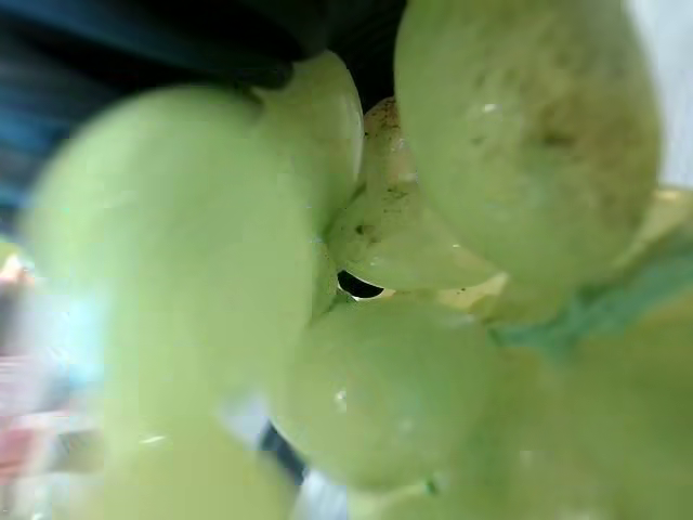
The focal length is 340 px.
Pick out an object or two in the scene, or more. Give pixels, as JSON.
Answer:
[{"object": "grapes", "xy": [356, 270]}]

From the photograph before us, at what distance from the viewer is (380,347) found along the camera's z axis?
0.084 meters

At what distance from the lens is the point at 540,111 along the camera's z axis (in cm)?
7.1

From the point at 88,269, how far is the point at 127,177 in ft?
0.077

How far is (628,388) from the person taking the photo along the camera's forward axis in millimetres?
81

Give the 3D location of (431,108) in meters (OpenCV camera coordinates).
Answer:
(0.022, -0.038, 0.077)

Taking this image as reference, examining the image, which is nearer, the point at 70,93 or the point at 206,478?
the point at 70,93

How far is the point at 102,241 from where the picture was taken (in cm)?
7.4

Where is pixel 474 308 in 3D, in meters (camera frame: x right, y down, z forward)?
(0.040, 0.008, 0.098)

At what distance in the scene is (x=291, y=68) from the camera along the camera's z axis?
0.073 meters

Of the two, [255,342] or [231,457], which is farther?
[255,342]

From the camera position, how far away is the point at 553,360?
88mm

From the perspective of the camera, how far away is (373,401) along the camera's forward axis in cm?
8.2

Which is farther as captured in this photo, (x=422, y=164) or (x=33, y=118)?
(x=422, y=164)

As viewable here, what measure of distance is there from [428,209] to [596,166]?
3.7cm

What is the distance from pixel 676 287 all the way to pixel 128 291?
0.125 metres

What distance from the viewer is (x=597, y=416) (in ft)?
0.268

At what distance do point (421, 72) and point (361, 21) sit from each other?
18 millimetres
